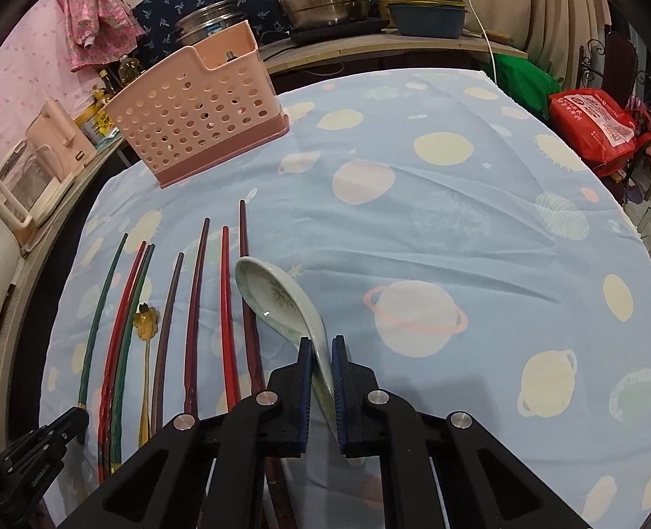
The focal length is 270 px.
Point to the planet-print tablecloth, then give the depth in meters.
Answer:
[430,215], 0.159 meters

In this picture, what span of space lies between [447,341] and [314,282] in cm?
7.9

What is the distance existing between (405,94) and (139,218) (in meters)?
0.36

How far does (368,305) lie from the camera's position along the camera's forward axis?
0.448 ft

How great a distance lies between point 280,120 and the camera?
26.6 cm

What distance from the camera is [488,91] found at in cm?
26.2

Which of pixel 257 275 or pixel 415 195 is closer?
pixel 257 275

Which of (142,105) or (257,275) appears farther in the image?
(142,105)

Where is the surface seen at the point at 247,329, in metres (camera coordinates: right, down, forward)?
(-0.044, 0.037, 0.145)

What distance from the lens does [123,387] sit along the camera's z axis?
0.14m

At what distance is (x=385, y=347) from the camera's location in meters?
0.12

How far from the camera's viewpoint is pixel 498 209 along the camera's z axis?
0.15 m

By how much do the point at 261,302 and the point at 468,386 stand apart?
0.383ft

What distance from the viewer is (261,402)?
0.230 feet

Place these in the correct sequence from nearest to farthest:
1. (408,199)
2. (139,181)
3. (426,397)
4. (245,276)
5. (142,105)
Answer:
(426,397)
(245,276)
(408,199)
(142,105)
(139,181)

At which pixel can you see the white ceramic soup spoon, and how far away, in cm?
[277, 301], 14.4 cm

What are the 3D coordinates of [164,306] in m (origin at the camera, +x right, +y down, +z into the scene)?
(-0.123, 0.030, 0.176)

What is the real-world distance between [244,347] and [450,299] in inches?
4.48

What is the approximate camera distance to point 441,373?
107 mm
